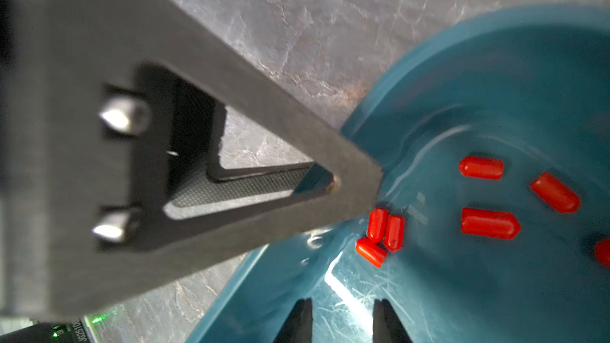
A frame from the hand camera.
Input: can u tell if the glossy round-cornered teal storage box at (495, 301) is left or right of gripper
Output: Right.
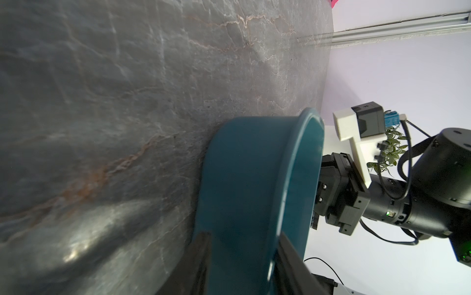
Input: can u tell if the glossy round-cornered teal storage box at (264, 157) is left or right of gripper
Output: Right.
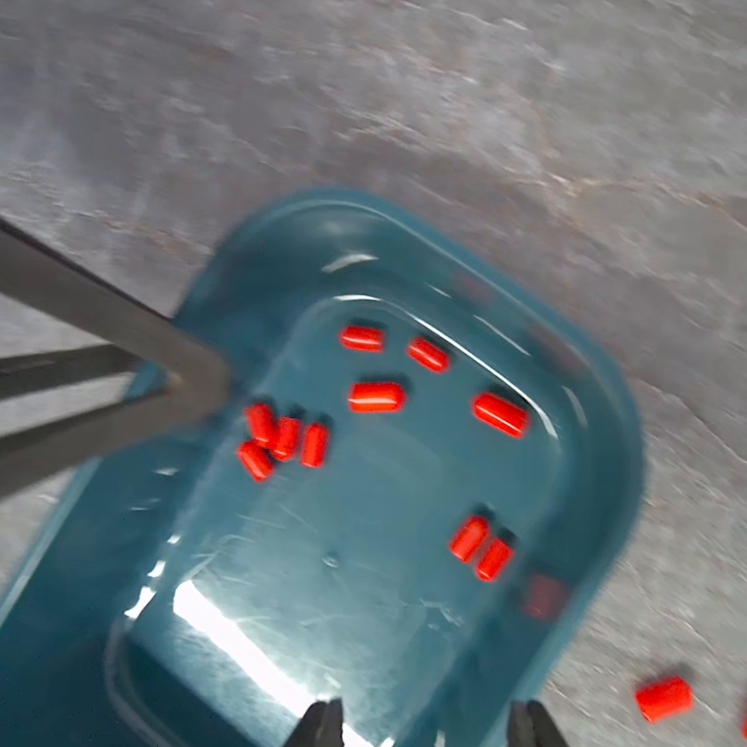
Input: can u tell if the glossy round-cornered teal storage box at (207, 598) is left or right of gripper
Output: Left.
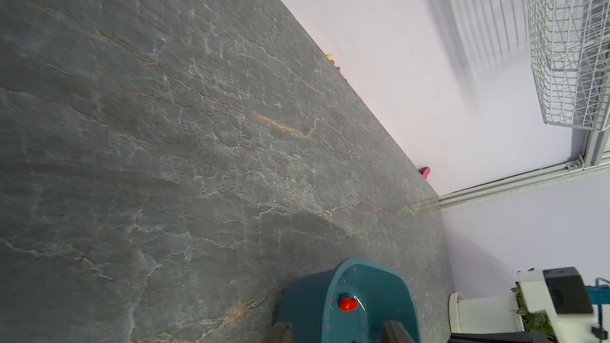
Input: can u tell if the glossy round-cornered teal storage box at (352, 326) is left or right of gripper
Output: Right.
